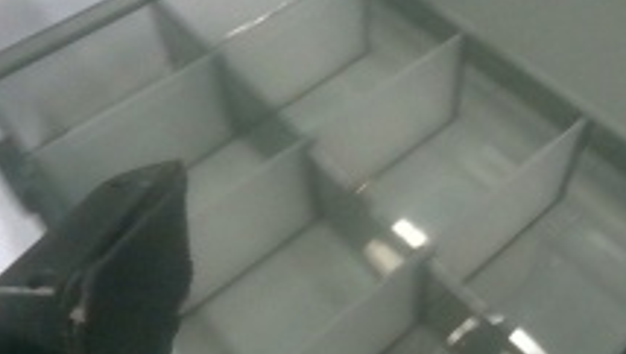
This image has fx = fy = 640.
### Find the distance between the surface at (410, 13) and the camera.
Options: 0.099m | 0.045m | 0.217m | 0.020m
0.217m

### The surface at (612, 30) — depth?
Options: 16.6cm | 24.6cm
24.6cm

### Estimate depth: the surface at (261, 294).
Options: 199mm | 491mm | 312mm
199mm

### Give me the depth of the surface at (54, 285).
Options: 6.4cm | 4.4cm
6.4cm

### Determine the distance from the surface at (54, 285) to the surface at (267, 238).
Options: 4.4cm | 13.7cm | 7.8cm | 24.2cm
13.7cm

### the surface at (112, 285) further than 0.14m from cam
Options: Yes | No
No

